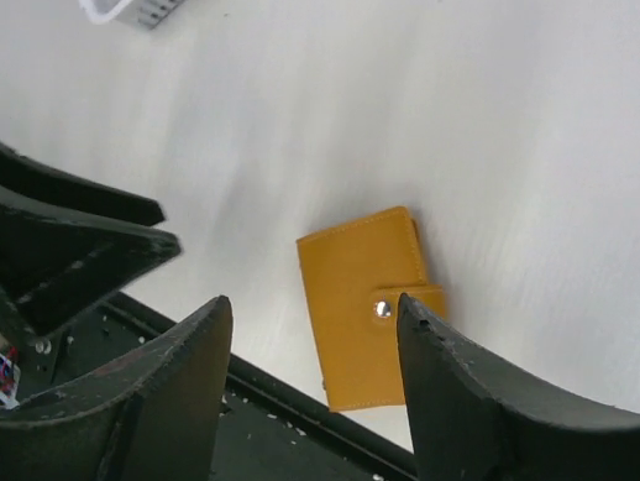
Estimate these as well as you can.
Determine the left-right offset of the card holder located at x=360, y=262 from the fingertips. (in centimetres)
It's 2.3 cm right.
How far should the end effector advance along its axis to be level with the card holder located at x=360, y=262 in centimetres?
The card holder located at x=360, y=262 is 8.6 cm ahead.
